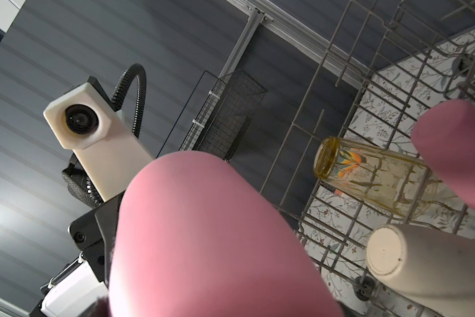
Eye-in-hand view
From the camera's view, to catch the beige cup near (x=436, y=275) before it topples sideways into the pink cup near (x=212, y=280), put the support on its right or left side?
Left.

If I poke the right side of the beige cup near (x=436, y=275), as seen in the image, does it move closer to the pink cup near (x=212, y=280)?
Yes.

